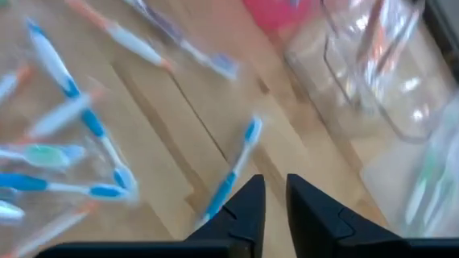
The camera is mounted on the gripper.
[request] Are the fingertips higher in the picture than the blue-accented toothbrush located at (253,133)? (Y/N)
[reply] N.
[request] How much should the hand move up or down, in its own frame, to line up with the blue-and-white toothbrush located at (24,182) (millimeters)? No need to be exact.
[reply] 50 mm down.
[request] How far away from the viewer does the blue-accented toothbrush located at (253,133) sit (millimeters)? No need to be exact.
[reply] Approx. 290 mm.
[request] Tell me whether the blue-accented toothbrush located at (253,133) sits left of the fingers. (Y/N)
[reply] Y.
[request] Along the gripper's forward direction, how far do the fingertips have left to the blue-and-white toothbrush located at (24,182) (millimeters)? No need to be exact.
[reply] Approx. 92 mm.
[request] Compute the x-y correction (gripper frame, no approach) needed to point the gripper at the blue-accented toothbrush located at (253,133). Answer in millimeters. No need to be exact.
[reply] 14 mm left, then 36 mm down.
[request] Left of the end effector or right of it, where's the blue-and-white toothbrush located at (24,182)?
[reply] Left.
